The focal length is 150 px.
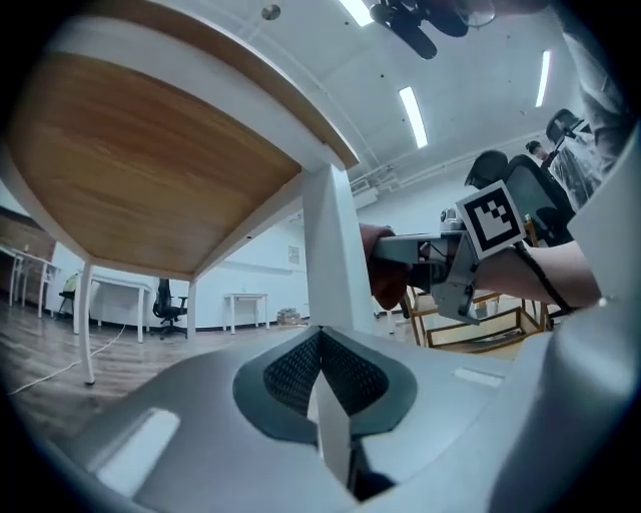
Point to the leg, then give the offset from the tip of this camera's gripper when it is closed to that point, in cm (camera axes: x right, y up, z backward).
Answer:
(337, 261), offset (0.8, 4.7, -2.7)

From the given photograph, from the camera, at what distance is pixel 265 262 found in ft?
12.085

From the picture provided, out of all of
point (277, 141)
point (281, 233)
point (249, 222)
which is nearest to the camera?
point (277, 141)

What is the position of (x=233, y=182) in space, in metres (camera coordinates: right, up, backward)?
(-0.152, 0.127, -0.233)

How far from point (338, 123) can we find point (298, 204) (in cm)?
315.1

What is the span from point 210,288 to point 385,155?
4775 millimetres

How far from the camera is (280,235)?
425.5 cm

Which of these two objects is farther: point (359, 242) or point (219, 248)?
point (219, 248)

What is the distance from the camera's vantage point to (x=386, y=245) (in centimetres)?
19.3

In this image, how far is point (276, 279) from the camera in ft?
12.690

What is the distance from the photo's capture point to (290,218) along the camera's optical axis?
14.988 ft

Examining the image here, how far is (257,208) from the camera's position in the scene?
0.309 meters

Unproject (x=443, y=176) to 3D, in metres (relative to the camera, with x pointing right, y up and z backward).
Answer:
(2.915, 1.818, -2.734)

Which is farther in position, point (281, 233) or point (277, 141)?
point (281, 233)

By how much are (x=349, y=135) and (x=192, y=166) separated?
3.333 metres

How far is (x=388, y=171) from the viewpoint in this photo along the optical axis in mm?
2941

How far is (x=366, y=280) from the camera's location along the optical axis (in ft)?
0.491

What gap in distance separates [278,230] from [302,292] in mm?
1943

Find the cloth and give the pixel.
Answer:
(381, 276)
